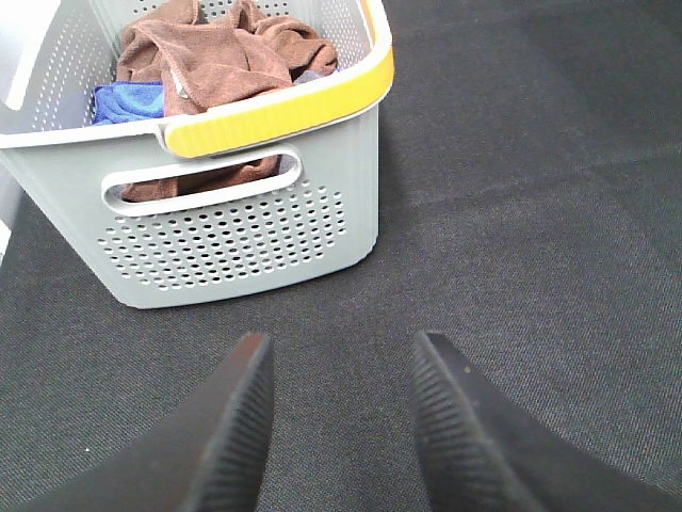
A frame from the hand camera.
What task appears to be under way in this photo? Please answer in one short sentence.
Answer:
The gripper appears to be engaged in handling laundry.
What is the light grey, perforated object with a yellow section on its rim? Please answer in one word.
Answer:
Basket
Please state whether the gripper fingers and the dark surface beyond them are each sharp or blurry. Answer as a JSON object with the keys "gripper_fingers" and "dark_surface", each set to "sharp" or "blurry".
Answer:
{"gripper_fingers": "blurry", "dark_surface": "sharp"}
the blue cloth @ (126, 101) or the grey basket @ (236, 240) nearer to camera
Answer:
the grey basket
